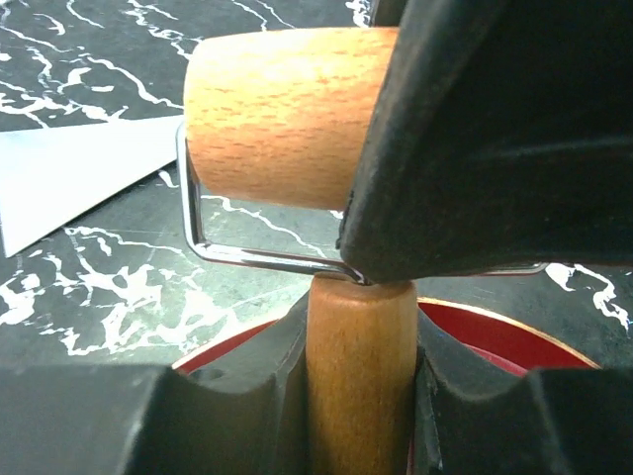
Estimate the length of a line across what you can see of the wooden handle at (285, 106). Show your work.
Real span ~ 2.6 cm
Opposite edges: (277, 202), (293, 30)
Span in pixels = sqrt((293 - 277)**2 + (202 - 30)**2) = 173 px
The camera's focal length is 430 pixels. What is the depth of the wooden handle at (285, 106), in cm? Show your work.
Depth = focal length * real span / span in pixels = 430 * 2.6 / 173 = 6.5 cm
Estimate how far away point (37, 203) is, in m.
0.224
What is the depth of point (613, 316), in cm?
23.4
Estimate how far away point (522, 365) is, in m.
0.203
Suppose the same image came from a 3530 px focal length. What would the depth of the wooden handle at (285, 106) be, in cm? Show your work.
Depth = focal length * real span / span in pixels = 3530 * 2.6 / 173 = 53.1 cm
